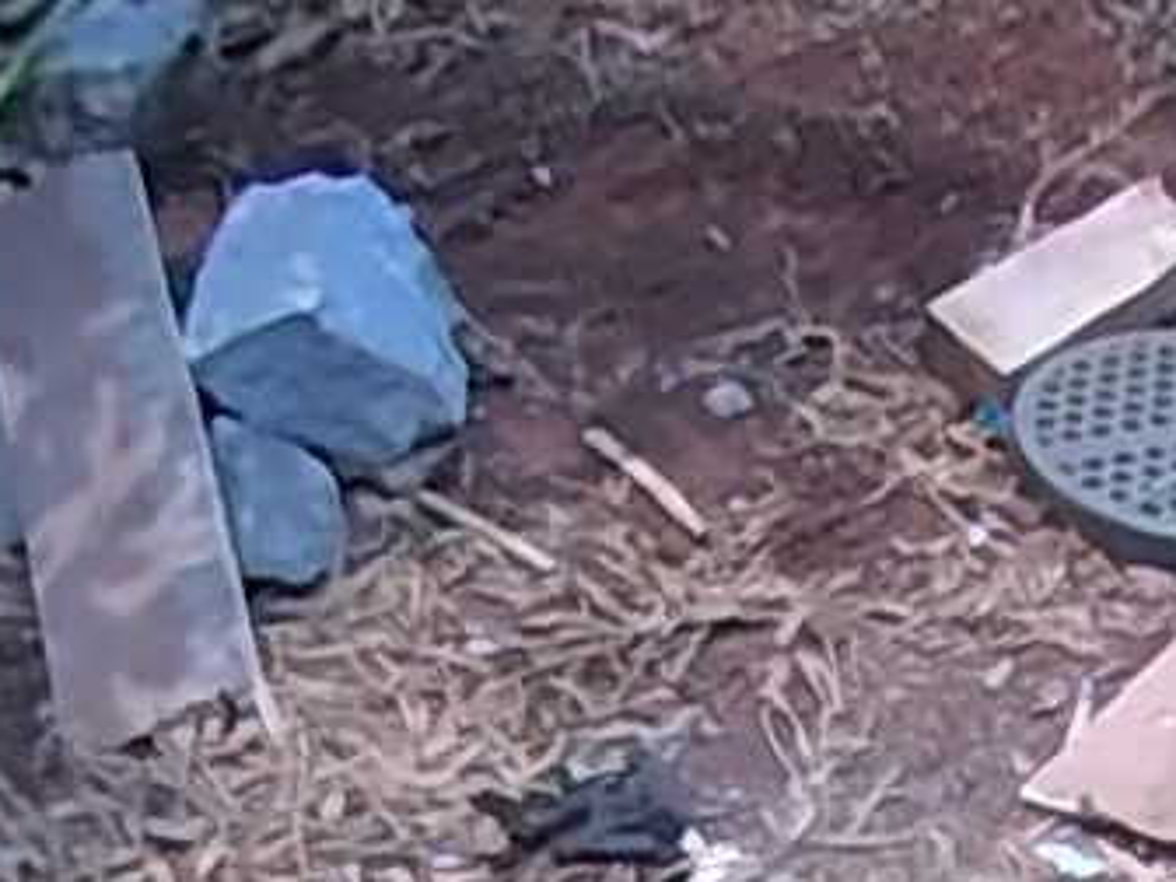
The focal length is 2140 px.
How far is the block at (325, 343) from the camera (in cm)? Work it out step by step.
Endpoints: (348, 174), (348, 478)
Actual size ≈ 13.0 cm
Size in pixels = 478 − 174 = 304 px
Distance = focal length × actual size ÷ size in pixels = 2140 × 13.0 ÷ 304 = 91.5 cm
